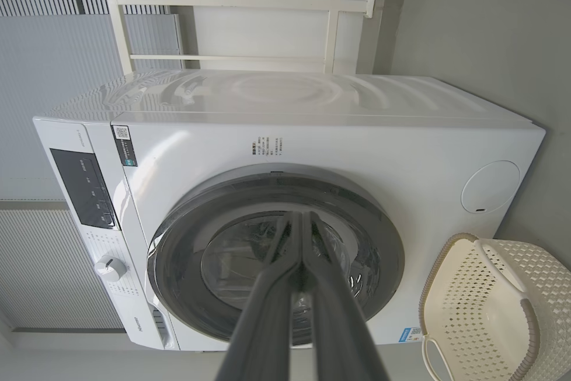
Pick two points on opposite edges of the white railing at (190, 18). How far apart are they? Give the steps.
Real size ≈ 78.3 cm
Edges: (111, 18), (338, 18)
Apparent size = 338 - 111 = 227 px
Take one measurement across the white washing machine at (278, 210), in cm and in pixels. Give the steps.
Real size ≈ 74.6 cm
Edges: (71, 210), (506, 210)
Apparent size = 506 - 71 = 435 px
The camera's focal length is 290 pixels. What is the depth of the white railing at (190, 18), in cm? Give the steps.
Distance from the camera = focal length × real size / apparent size = 290 × 78.3 / 227 = 100.0 cm
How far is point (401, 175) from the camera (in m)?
0.455
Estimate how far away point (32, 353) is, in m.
1.738
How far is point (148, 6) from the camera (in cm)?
104.7
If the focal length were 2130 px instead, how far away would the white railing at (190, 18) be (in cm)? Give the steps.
Distance from the camera = focal length × real size / apparent size = 2130 × 78.3 / 227 = 734.7 cm
